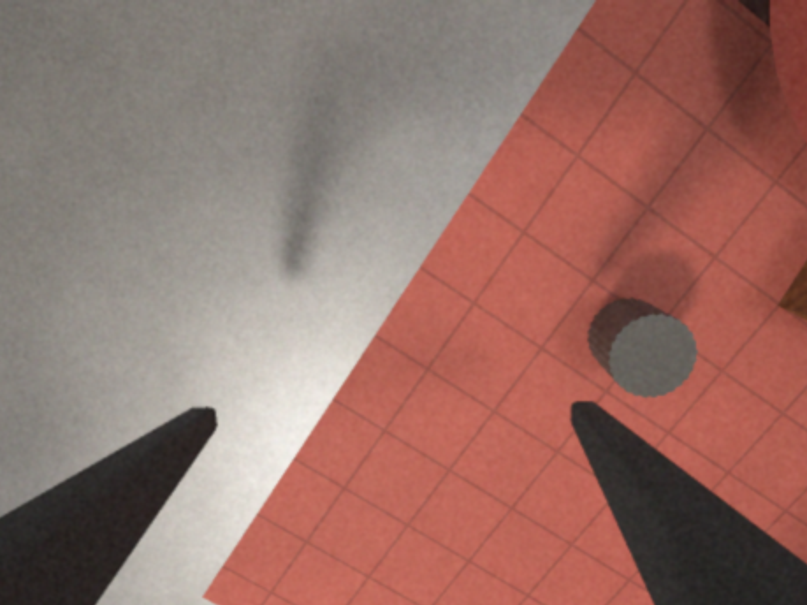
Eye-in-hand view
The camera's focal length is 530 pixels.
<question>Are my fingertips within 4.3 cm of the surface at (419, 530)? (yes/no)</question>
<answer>no</answer>
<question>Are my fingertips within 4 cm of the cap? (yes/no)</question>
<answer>no</answer>
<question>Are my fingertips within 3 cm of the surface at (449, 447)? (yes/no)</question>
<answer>no</answer>
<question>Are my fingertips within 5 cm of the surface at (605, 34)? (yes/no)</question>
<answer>no</answer>
